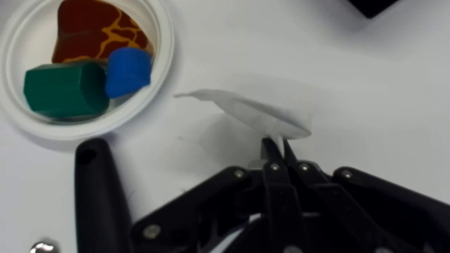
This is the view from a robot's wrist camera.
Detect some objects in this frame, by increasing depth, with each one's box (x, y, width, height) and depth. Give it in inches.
black handle utensil: [75, 138, 57, 115], 6.8 in
green hexagonal block: [24, 62, 85, 56], 7.1 in
white bowl: [0, 0, 174, 140], 9.2 in

